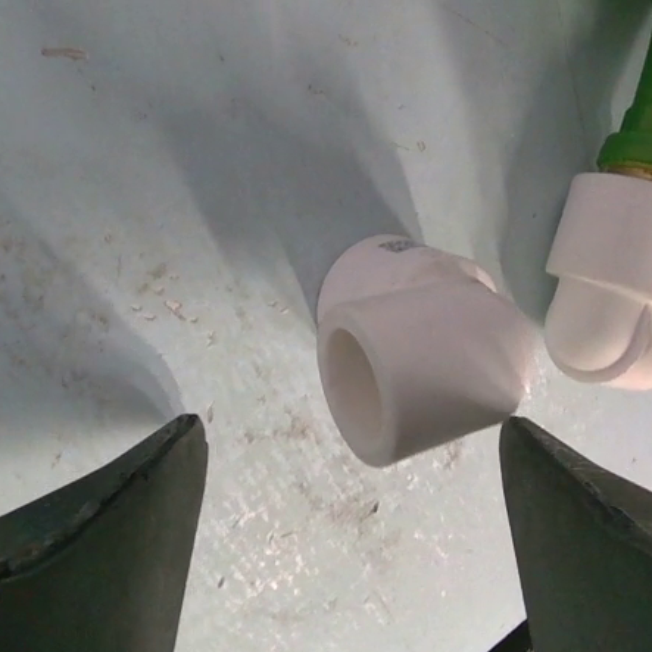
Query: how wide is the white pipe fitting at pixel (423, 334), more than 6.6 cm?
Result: nope
